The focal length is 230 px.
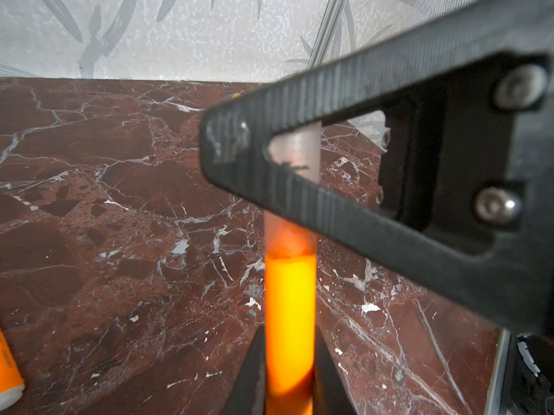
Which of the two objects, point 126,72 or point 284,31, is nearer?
point 126,72

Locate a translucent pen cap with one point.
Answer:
(291, 237)

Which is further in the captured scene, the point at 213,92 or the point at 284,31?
the point at 284,31

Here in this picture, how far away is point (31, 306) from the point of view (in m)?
0.204

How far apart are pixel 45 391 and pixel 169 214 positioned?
0.169 m

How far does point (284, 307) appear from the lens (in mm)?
62

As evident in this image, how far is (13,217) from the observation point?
0.802ft

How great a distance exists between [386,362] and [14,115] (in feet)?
1.790

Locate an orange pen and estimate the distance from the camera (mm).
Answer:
(289,305), 62 mm

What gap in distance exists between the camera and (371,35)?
63.0 cm

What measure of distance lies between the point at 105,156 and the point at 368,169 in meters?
0.481

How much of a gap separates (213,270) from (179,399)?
0.355 ft

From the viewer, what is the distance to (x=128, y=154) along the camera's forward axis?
1.116ft

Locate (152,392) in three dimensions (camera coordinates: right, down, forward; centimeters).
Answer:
(-9.7, 13.6, 19.0)

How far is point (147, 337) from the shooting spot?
0.693 feet

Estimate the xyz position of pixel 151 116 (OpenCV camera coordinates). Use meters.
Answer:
(-0.213, -0.145, 0.409)

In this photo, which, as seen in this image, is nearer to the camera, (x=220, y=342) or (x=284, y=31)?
(x=220, y=342)

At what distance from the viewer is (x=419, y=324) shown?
0.297 metres

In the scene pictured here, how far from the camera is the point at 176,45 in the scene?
51.0 centimetres
